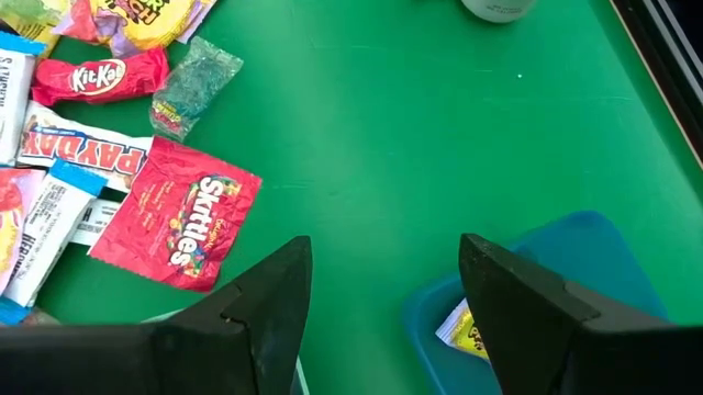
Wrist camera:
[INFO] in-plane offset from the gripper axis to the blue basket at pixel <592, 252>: Right 12.5 centimeters and down 4.4 centimeters.
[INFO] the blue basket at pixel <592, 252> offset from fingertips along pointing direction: 8.0 centimeters.
